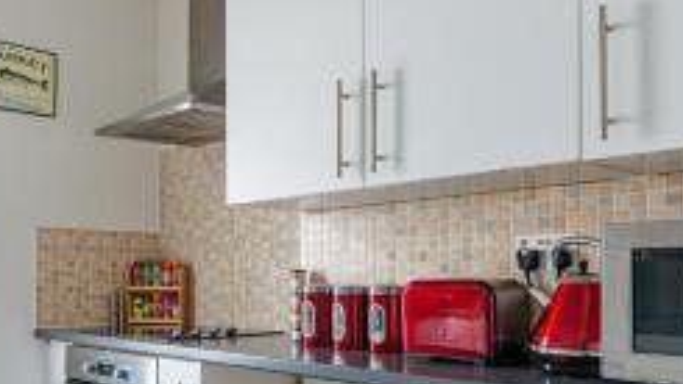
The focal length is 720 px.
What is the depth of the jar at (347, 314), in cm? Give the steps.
Opposite edges: (349, 284), (349, 352)
Real size ≈ 19.4 cm
Size in pixels = 352 − 284 = 68 px
Distance = focal length × real size ÷ size in pixels = 720 × 19.4 ÷ 68 = 205.4 cm
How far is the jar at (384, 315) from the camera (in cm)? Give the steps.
Opposite edges: (384, 284), (384, 354)
Real size ≈ 19.2 cm
Size in pixels = 354 − 284 = 70 px
Distance = focal length × real size ÷ size in pixels = 720 × 19.2 ÷ 70 = 197.5 cm
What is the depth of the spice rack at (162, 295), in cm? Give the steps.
Opposite edges: (157, 258), (157, 333)
Real size ≈ 32.7 cm
Size in pixels = 333 − 258 = 75 px
Distance = focal length × real size ÷ size in pixels = 720 × 32.7 ÷ 75 = 313.9 cm
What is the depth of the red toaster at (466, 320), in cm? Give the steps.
Opposite edges: (401, 320), (530, 320)
Real size ≈ 30.7 cm
Size in pixels = 530 − 401 = 129 px
Distance = focal length × real size ÷ size in pixels = 720 × 30.7 ÷ 129 = 171.3 cm
